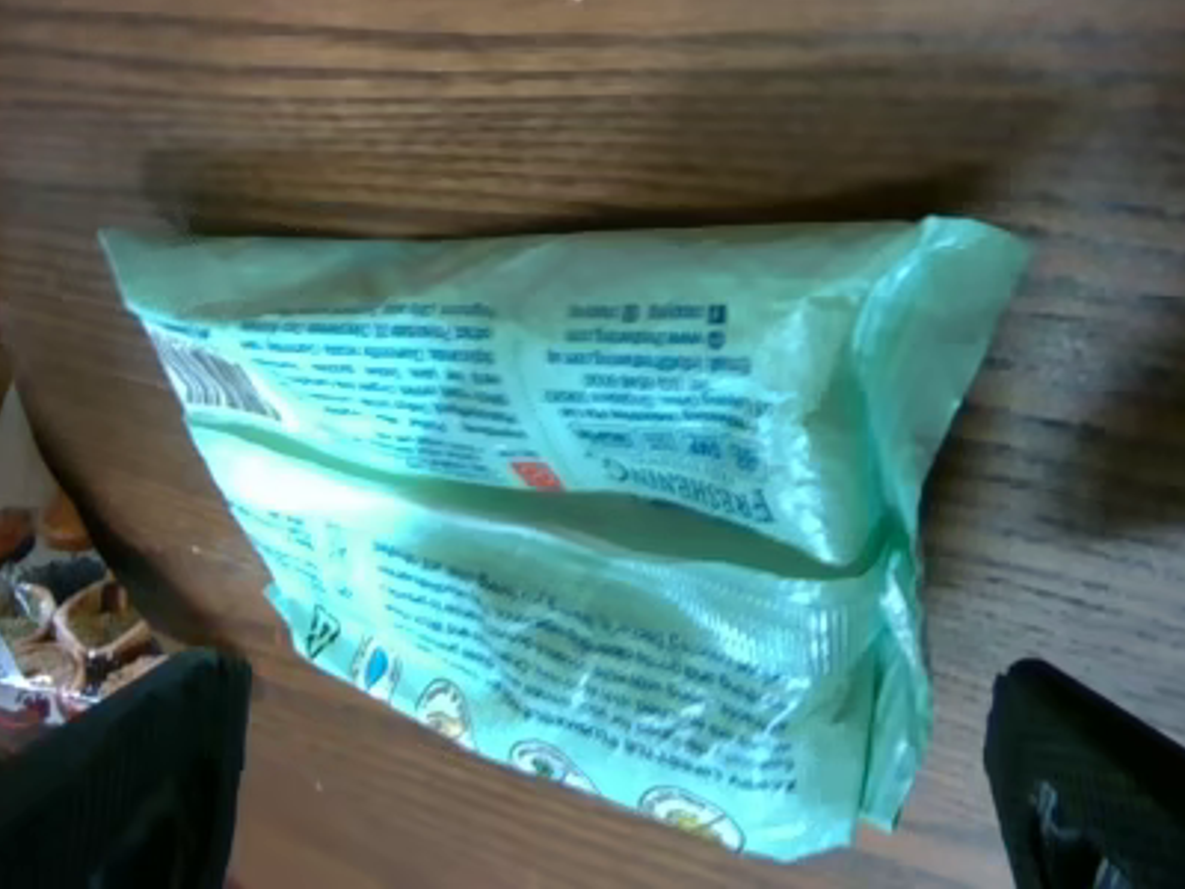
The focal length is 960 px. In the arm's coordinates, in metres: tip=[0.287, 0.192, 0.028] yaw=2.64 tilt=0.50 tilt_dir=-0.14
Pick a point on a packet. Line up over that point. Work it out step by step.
Packet: pixel (567, 445)
Going straight down, the gripper lands at: (662, 635)
Gap right in the image ~ -0.013 m
Gap up in the image ~ 0.018 m
Image right, in the arm's axes = (cos(yaw), sin(yaw)) = (cos(2.64), sin(2.64)) = (-0.877, 0.481)
Image up, in the arm's axes = (-sin(yaw), cos(yaw)) = (-0.481, -0.877)
Move = gap right * image right + gap up * image up = -0.013 * (-0.877, 0.481) + 0.018 * (-0.481, -0.877) = (0.003, -0.022) m
Target = tip + move = (0.287, 0.192) + (0.003, -0.022) = (0.290, 0.170) m
Length of the move = sqrt(0.003**2 + (-0.022)**2) = 0.022 m
Lined up to begin with (within 0.02 m)? 0.022 >= 0.02, so no
